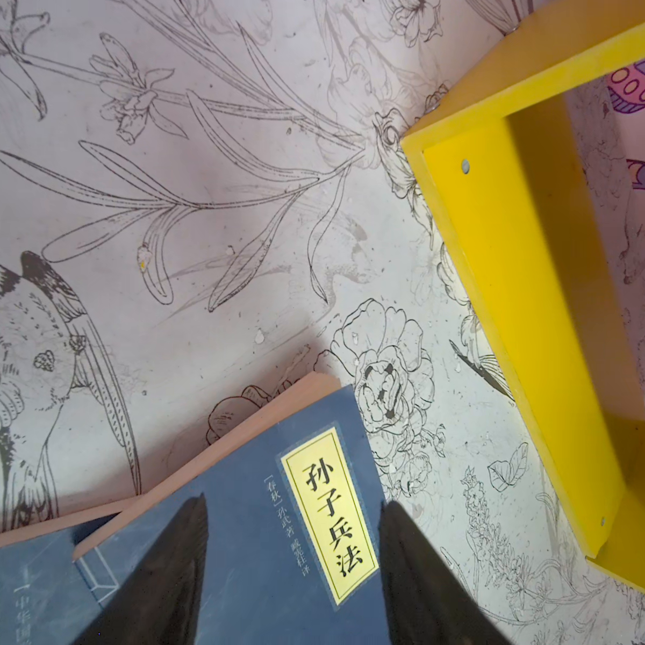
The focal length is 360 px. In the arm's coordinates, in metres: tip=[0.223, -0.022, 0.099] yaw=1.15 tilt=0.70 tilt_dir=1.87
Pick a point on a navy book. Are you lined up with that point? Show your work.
Navy book: at (292, 493)
Going straight down, the gripper lands at: (183, 424)
Gap right in the picture ~ 0.042 m
Gap up in the picture ~ -0.030 m
Picture right, in the arm's axes = (cos(yaw), sin(yaw)) = (cos(1.15), sin(1.15)) = (0.408, 0.913)
Picture up, in the arm's axes = (-sin(yaw), cos(yaw)) = (-0.913, 0.408)
Move = gap right * picture right + gap up * picture up = 0.042 * (0.408, 0.913) + (-0.030) * (-0.913, 0.408) = (0.045, 0.026) m
Target = tip + move = (0.223, -0.022) + (0.045, 0.026) = (0.268, 0.004) m
Distance to move = sqrt(0.045**2 + 0.026**2) = 0.052 m
Lined up (within 0.02 m)? 0.052 >= 0.02, so no
